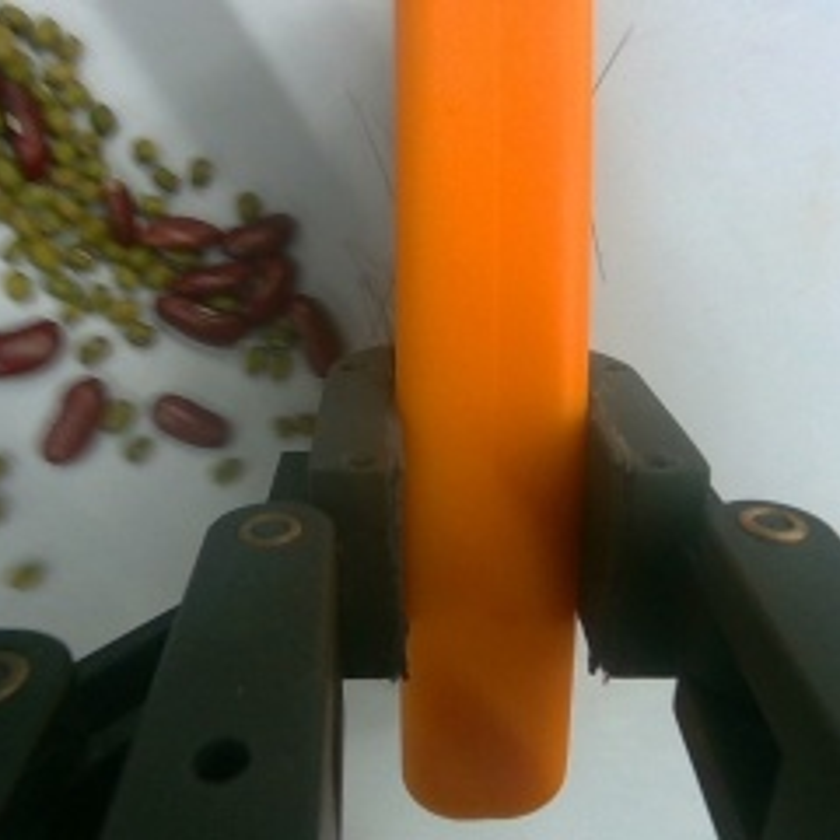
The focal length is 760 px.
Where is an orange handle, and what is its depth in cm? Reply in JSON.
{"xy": [495, 57], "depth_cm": 6.9}
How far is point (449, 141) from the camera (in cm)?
7.0
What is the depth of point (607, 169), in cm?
16.8
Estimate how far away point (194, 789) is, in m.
0.041
